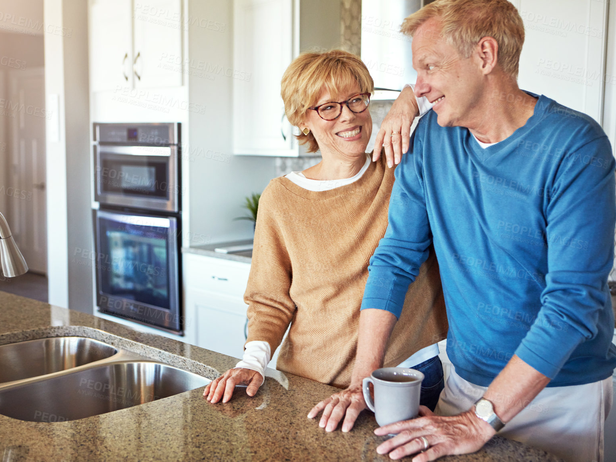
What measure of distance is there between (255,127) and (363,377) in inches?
89.5

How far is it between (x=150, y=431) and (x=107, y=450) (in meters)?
0.08

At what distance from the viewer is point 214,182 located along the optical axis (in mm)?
3238

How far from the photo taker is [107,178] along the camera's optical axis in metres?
3.52

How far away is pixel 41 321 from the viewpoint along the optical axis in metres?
1.64

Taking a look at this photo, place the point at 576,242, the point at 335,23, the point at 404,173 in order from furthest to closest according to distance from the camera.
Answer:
the point at 335,23 → the point at 404,173 → the point at 576,242

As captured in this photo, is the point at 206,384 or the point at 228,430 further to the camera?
the point at 206,384

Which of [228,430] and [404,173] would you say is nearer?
[228,430]

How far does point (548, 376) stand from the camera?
36.3 inches

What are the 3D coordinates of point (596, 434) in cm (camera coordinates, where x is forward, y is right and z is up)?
(109, 55, -39)

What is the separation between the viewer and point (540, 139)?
100cm

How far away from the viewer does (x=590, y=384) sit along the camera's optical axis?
1085mm

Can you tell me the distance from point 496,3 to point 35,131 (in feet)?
20.7

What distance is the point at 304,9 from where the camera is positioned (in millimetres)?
2923

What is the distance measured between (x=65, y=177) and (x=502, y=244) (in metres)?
3.18

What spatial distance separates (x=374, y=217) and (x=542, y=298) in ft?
1.42

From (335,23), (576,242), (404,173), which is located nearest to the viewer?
(576,242)

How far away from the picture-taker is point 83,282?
3.76 meters

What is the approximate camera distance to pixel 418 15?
108 cm

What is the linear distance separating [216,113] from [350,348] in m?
2.25

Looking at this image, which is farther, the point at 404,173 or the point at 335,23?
the point at 335,23

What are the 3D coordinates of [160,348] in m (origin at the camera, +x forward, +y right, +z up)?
(1.37, -0.35, -0.28)

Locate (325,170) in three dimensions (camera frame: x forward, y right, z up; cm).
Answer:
(136, 4, 14)
